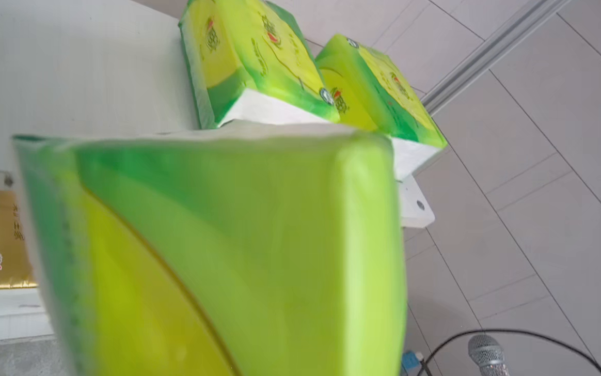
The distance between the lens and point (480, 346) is 25.9 inches.
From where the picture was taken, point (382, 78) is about 15.1 inches away.
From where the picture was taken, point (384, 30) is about 25.3 inches away.
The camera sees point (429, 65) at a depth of 30.5 inches.
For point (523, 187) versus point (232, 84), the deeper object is point (523, 187).
